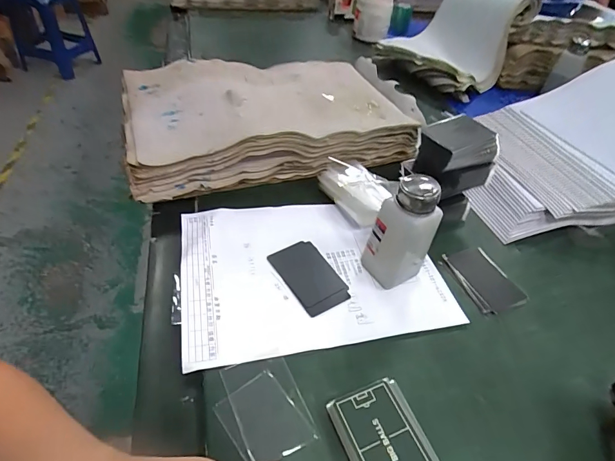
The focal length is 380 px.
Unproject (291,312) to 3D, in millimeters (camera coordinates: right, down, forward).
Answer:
(-17, 86, 394)

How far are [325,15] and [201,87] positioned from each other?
0.936m

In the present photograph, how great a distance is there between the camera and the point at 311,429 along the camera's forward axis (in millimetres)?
315

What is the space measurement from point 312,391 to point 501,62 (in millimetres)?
866

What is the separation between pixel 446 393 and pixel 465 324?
83 mm

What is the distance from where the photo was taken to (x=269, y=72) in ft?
2.148

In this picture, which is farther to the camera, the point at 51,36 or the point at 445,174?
the point at 51,36

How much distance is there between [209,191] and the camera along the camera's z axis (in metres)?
0.509

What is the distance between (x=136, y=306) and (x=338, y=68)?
3.359 ft

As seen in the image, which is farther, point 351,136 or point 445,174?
point 351,136

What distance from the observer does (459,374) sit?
1.191 ft

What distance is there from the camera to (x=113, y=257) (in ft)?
4.534

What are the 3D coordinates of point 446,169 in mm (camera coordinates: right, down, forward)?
(167, -73, 454)

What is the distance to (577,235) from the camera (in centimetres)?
52.7

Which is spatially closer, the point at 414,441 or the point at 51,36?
the point at 414,441

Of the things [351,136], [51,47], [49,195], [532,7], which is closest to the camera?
[351,136]

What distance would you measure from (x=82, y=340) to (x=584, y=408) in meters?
1.240

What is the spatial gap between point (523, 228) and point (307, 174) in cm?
30.6

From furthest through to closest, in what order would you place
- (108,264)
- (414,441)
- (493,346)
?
(108,264) → (493,346) → (414,441)

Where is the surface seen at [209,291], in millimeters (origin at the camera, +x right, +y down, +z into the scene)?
(-102, 63, 394)

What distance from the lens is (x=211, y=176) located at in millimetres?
494

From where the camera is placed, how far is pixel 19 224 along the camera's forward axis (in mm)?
1465

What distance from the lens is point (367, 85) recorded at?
65.0cm
